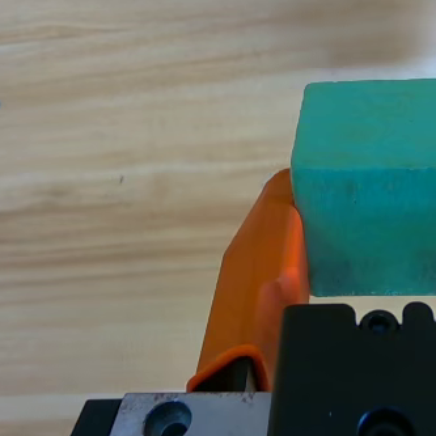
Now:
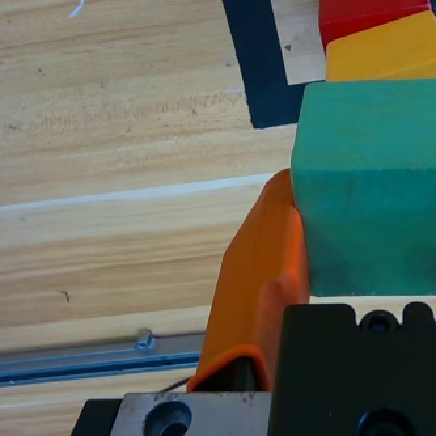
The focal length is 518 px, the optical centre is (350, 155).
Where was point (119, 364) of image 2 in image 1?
out of view
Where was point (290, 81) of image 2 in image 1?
out of view
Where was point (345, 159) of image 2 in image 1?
moved
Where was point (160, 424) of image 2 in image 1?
on the gripper
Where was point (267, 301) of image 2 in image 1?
on the gripper
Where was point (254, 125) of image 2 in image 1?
out of view
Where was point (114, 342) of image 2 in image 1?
out of view
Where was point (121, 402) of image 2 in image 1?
on the gripper
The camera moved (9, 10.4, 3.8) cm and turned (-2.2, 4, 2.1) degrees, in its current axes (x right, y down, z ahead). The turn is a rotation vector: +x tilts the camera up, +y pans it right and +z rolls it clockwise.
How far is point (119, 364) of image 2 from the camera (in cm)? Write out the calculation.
Match in image 1: out of view, so can't triangulate
Depth by eye ≈ 32.2 cm
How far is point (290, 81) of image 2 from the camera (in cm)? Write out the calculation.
Match in image 1: out of view, so can't triangulate
Depth by eye ≈ 23.5 cm
